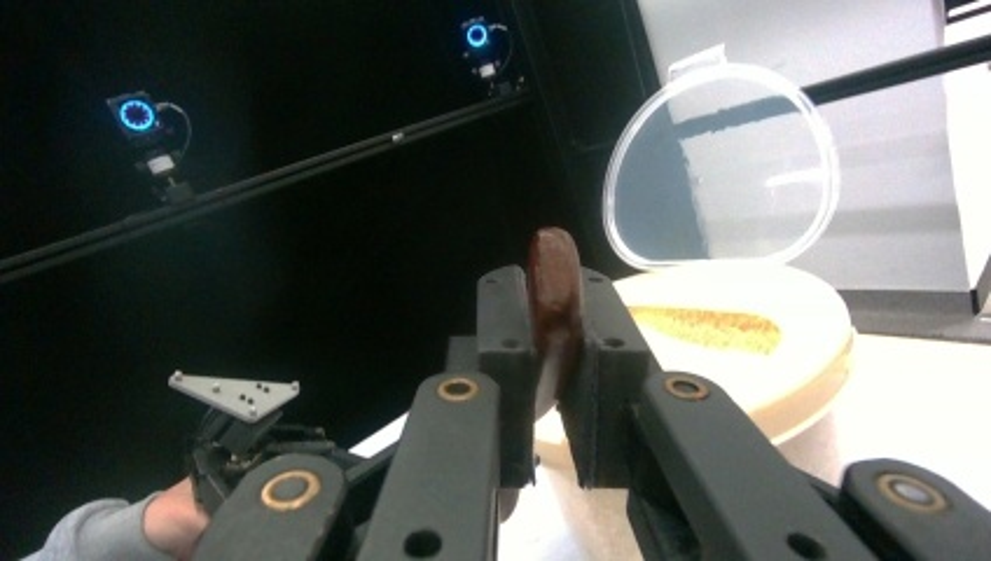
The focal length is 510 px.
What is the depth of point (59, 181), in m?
0.952
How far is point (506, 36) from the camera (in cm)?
153.1
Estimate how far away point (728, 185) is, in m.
0.320
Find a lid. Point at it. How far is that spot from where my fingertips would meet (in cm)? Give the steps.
Where the fingertips would meet: at (534, 309), depth ~ 11.2 cm
Lid: at (723, 169), depth ~ 32.2 cm
Ahead = object depth - fingertip depth = 32.2 - 11.2 = 21.0 cm
Right of the fingertips ~ 13.6 cm
Down from the fingertips ~ -7.7 cm
Total distance = sqrt(ahead**2 + right**2 + down**2) = sqrt(21.0**2 + 13.6**2 + (-7.7)**2) = 26.2 cm
